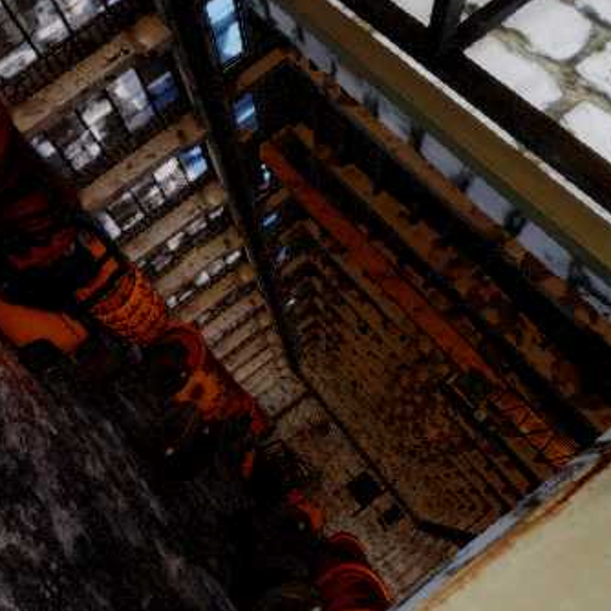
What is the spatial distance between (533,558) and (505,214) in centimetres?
113

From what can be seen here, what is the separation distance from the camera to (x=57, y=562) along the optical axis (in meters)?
6.12

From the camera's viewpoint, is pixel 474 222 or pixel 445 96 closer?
pixel 445 96

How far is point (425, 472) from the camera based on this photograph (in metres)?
54.2

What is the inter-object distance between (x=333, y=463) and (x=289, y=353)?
11.2m

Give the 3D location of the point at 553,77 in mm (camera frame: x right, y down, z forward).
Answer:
(823, -792, 2130)

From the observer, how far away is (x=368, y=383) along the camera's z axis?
51711 millimetres

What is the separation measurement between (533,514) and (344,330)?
138 feet

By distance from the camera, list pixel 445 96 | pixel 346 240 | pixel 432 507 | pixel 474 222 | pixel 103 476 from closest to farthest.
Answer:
pixel 445 96 < pixel 103 476 < pixel 474 222 < pixel 346 240 < pixel 432 507

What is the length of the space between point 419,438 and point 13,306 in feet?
133

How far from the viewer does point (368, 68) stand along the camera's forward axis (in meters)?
2.17

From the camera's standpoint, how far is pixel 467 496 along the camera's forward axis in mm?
45194

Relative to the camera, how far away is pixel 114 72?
1360cm

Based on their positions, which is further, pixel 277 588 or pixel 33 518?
pixel 277 588

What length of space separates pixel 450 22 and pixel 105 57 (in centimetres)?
1393

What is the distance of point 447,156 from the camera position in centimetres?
225

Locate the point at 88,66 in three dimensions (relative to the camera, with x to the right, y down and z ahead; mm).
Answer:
(-5451, -6046, 13512)

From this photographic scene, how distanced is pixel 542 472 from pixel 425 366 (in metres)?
7.82

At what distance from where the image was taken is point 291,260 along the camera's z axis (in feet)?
117

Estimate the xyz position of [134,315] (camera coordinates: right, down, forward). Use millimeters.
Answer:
(-5342, 274, 17561)

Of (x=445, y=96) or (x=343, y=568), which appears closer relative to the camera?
(x=445, y=96)

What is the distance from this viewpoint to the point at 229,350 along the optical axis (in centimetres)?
3897

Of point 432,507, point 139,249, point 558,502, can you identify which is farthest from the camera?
point 432,507
